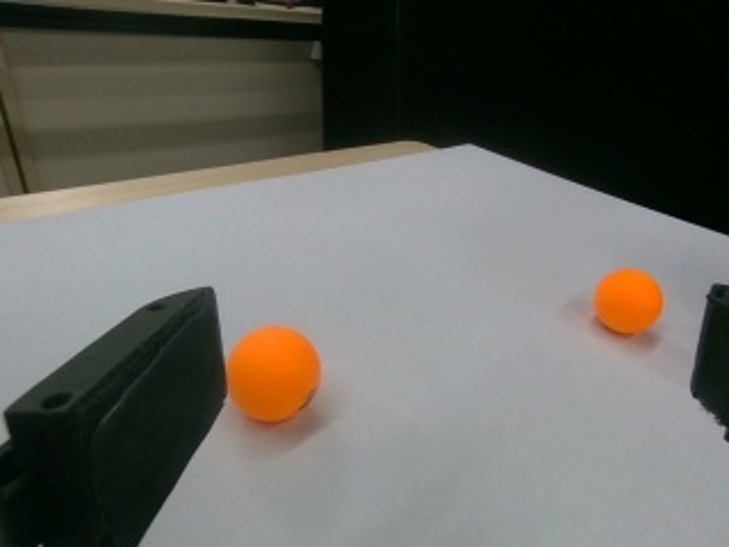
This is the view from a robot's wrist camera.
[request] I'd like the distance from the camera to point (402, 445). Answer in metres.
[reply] About 0.215 m
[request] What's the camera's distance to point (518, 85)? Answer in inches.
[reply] About 40.8 in
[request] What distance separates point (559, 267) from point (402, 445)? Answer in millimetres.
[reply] About 221 mm
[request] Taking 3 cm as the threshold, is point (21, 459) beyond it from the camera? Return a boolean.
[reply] True
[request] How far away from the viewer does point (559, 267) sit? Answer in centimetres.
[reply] About 37.2 cm
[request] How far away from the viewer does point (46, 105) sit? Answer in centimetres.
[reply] About 130.6 cm
